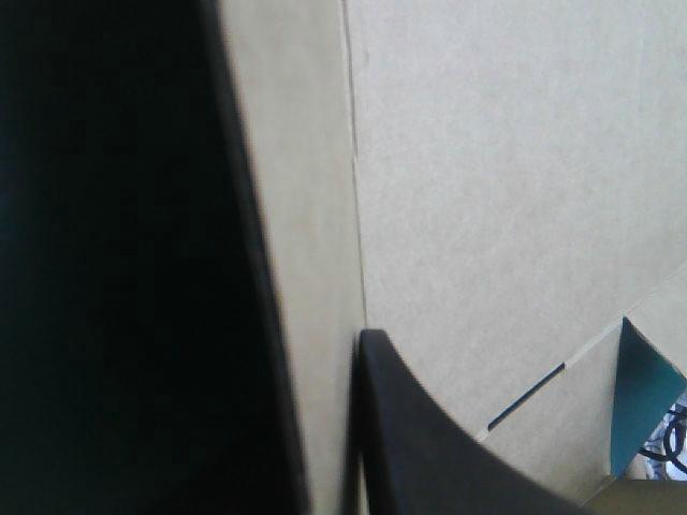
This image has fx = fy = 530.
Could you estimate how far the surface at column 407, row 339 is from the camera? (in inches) about 6.9 inches
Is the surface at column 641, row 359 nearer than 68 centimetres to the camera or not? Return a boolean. true
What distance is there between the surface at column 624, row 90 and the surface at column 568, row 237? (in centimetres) about 7.4 centimetres
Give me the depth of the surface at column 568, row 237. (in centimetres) about 23.4 centimetres
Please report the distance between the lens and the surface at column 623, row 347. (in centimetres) about 29.7 centimetres
